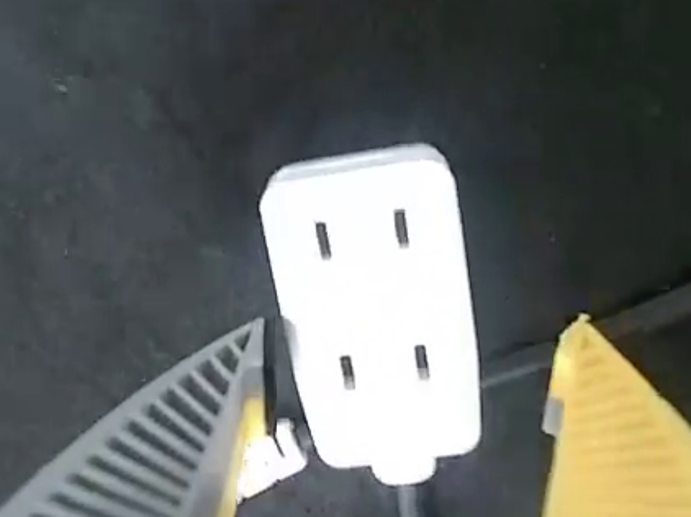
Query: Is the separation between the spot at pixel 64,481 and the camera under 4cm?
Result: No
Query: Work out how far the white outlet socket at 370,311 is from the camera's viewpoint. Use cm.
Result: 11.7cm
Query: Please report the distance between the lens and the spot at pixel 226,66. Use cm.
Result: 12.4cm
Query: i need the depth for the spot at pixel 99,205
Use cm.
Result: 13.2cm
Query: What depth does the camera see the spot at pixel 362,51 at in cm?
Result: 12.2cm
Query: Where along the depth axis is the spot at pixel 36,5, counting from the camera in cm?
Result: 12.1cm
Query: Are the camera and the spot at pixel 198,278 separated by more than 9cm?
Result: Yes
